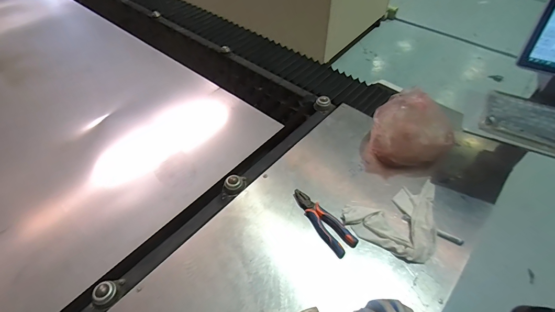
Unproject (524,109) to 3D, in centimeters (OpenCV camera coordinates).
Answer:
(59.7, -11.2, 75.6)

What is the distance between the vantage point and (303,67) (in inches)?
50.18

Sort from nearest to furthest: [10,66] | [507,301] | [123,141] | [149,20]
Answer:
[123,141]
[10,66]
[149,20]
[507,301]

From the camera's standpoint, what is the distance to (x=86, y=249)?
0.723 meters

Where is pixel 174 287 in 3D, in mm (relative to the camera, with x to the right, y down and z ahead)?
(-216, 277, 659)

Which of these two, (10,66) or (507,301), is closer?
(10,66)

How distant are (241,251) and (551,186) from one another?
1.646 meters

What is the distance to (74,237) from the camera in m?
0.725

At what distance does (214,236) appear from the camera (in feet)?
2.417

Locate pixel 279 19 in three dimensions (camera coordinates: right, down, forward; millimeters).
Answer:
(13, -979, 2240)

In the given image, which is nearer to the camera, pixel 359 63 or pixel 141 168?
pixel 141 168

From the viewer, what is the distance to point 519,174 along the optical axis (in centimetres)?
154.4

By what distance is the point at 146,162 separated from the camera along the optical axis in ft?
2.886

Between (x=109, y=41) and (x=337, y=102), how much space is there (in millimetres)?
898

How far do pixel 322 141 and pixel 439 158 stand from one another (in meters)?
0.423

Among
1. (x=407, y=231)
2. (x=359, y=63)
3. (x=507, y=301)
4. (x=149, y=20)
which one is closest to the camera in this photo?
(x=407, y=231)

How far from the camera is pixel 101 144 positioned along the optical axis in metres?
0.929

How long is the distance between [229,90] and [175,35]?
44.0 cm

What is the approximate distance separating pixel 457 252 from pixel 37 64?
1.460m

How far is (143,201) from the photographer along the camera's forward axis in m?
0.789

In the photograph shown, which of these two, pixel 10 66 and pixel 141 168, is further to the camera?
pixel 10 66

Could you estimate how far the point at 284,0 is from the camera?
2.105 m

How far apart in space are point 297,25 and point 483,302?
78.15 inches
